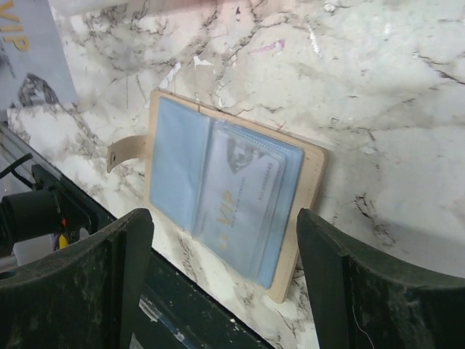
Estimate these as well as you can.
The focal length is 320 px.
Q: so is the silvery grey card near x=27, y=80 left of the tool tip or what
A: yep
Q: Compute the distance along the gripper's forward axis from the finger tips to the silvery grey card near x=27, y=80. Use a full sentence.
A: Along where the gripper points, the separation between its tips and the silvery grey card near x=27, y=80 is 9.3 cm.
